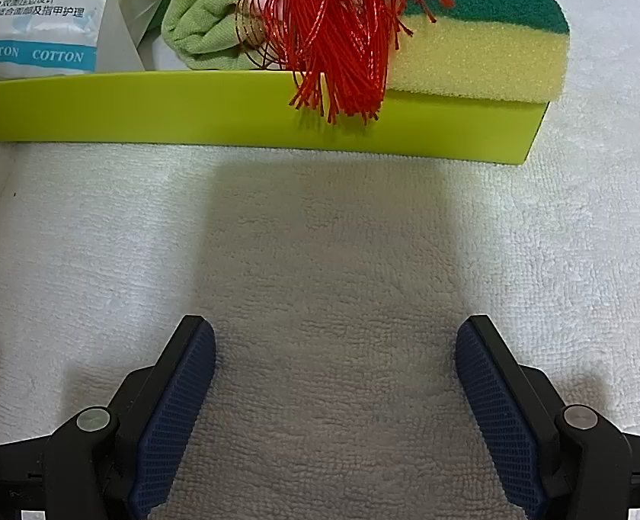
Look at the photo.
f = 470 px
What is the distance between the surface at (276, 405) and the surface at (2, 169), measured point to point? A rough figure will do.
0.15 metres.
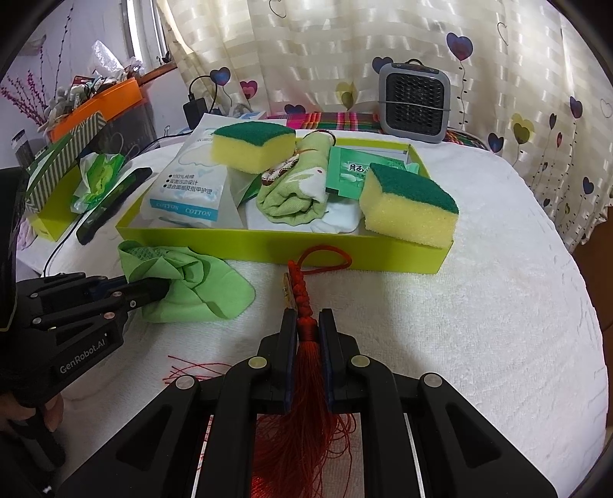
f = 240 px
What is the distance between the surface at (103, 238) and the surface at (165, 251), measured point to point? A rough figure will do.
0.17 metres.
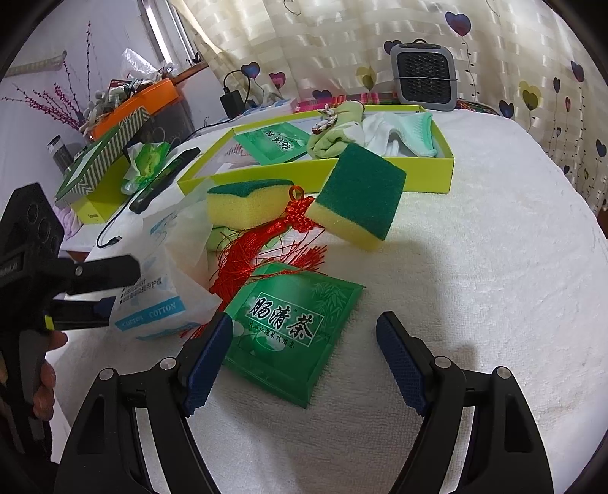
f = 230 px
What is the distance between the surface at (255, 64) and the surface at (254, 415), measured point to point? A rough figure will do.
0.64 metres.
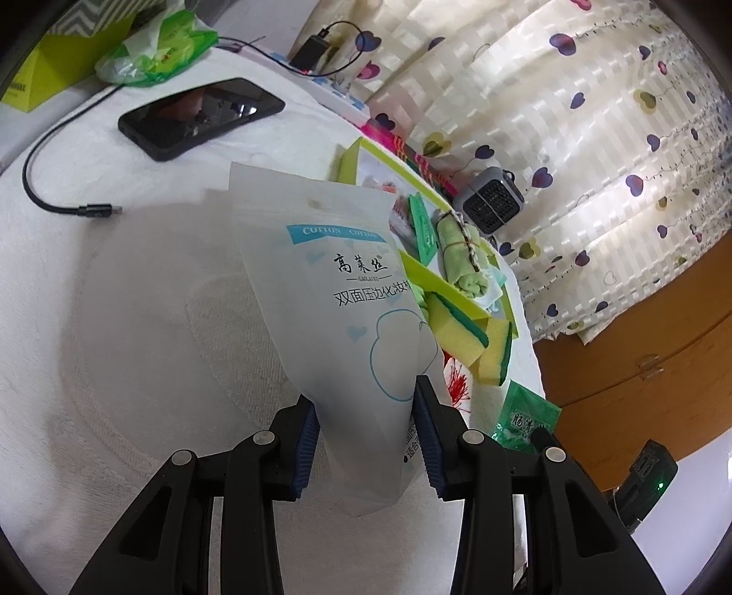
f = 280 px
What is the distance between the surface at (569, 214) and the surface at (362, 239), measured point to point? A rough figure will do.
0.79 metres.
